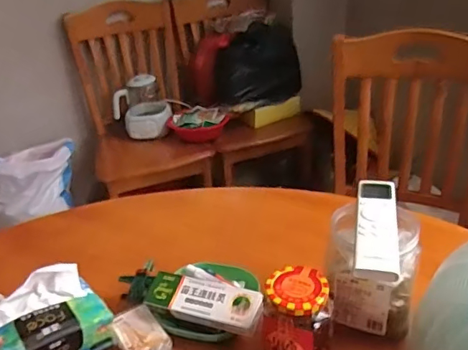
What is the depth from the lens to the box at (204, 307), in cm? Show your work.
Edges: (149, 287), (260, 316)
Actual size parallel to the image plane ~ 13.9 cm
Size in pixels = sqrt((260 - 149)**2 + (316 - 287)**2) = 115 px
Focal length ~ 490 px
Distance from the camera = focal length * actual size / size in pixels = 490 * 13.9 / 115 = 59.2 cm
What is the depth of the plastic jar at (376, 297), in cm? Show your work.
Edges: (398, 207), (398, 339)
Actual size parallel to the image plane ~ 15.6 cm
Size in pixels = 339 - 207 = 132 px
Distance from the camera = focal length * actual size / size in pixels = 490 * 15.6 / 132 = 57.9 cm
